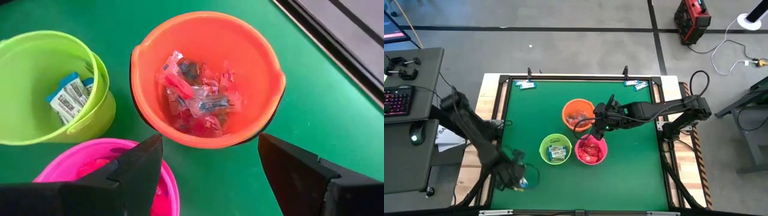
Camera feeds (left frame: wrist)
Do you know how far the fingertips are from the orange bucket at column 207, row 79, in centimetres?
Close to 19.8 cm.
